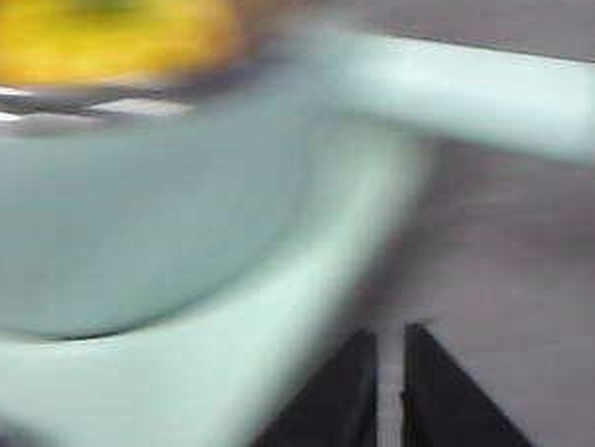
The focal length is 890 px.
As the crow flies, the pumpkin at (95,22) to pixel (251,154) is 8.8 centimetres.
Comparing pixel (503,268) and the pumpkin at (95,22), the more distant object is pixel (503,268).
In this image, the depth of pixel (251,154) is roughly 23.9 centimetres.
Pixel (60,249) and pixel (503,268) are 18.8 centimetres apart.
Relative to the camera, pixel (528,400) sits at a depth of 32.0 centimetres.
Checking pixel (387,298) against pixel (22,60), the one with less depth is pixel (22,60).
